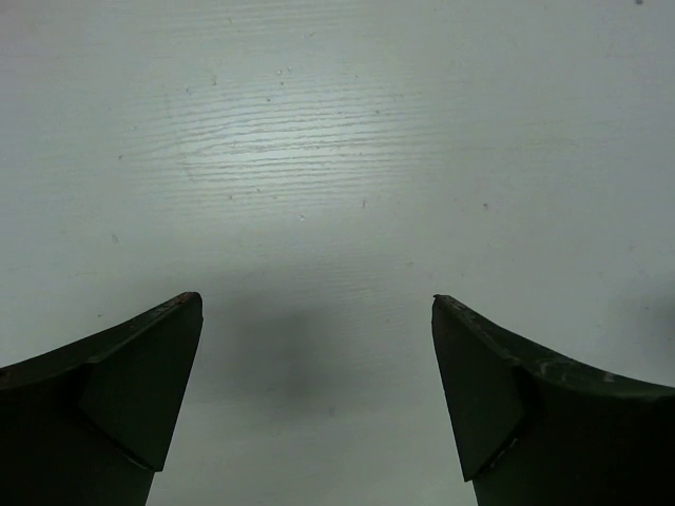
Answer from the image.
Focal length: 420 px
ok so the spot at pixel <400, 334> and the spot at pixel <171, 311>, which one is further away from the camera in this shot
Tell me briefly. Looks like the spot at pixel <400, 334>.
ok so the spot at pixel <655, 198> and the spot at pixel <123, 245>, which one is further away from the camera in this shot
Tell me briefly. Looks like the spot at pixel <655, 198>.
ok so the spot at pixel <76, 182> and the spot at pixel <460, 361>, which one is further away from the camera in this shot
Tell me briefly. Looks like the spot at pixel <76, 182>.
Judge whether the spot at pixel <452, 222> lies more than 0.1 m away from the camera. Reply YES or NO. YES
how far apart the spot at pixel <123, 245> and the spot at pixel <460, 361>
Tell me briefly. 0.231 m or so.
